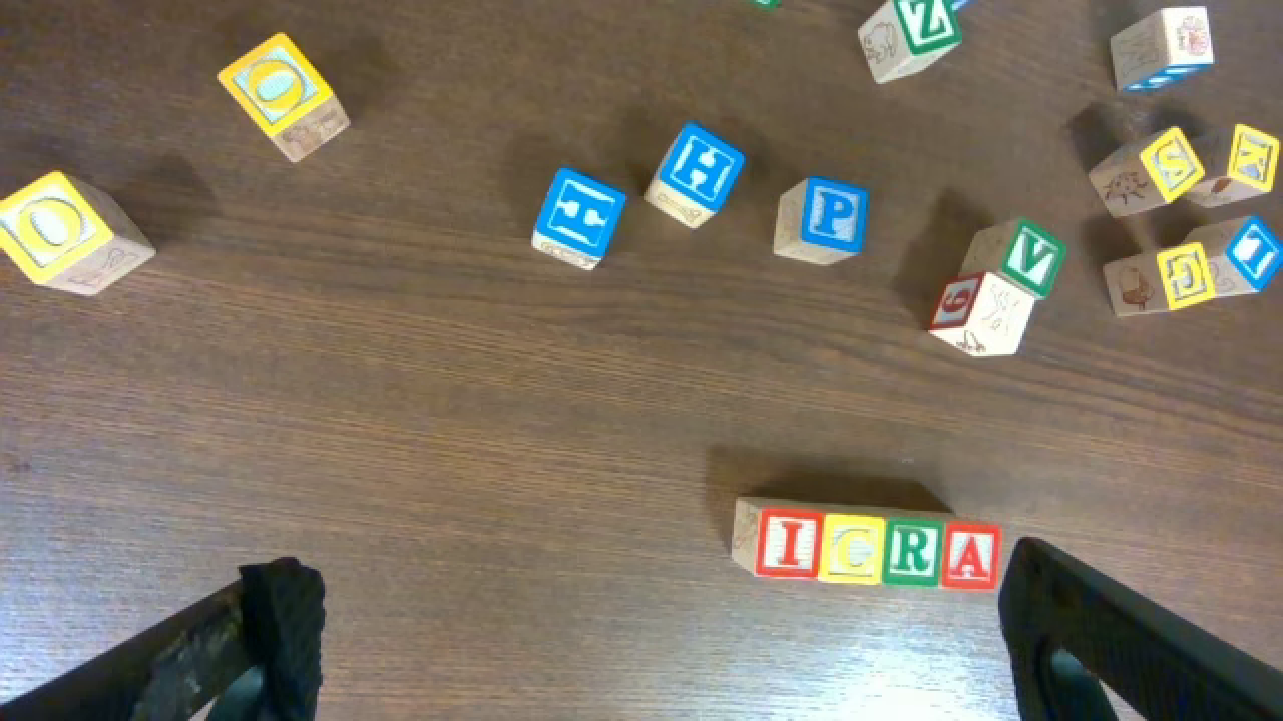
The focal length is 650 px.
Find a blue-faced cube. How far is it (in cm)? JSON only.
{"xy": [702, 167], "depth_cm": 28.0}
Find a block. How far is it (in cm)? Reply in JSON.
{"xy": [283, 93], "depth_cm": 24.6}
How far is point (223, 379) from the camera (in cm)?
26.5
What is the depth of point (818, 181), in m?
0.291
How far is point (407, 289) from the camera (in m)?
0.282
